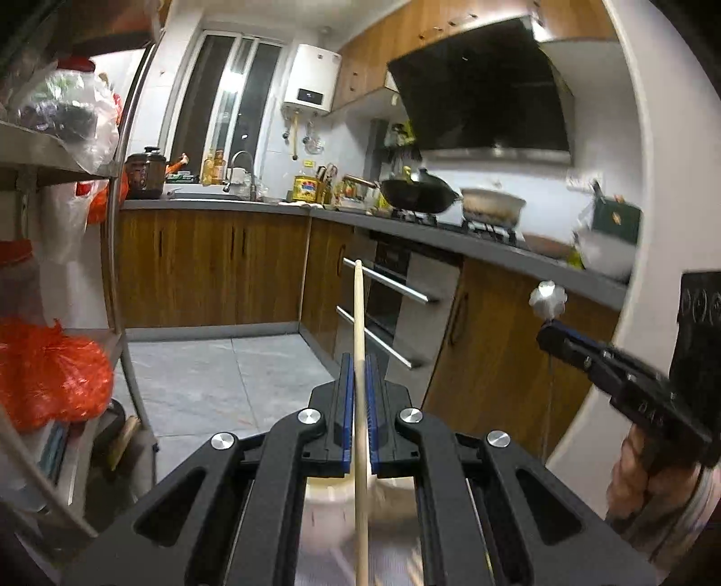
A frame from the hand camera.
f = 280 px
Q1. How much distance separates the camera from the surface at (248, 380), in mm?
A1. Approximately 1206 millimeters.

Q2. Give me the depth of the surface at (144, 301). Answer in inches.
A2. Approximately 46.3 inches.

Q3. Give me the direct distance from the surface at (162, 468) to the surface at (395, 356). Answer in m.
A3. Approximately 0.876 meters.

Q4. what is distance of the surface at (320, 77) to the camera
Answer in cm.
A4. Approximately 154.2 centimeters.

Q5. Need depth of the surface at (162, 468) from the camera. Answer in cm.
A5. Approximately 60.8 centimeters.

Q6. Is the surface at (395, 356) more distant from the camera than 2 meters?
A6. No.

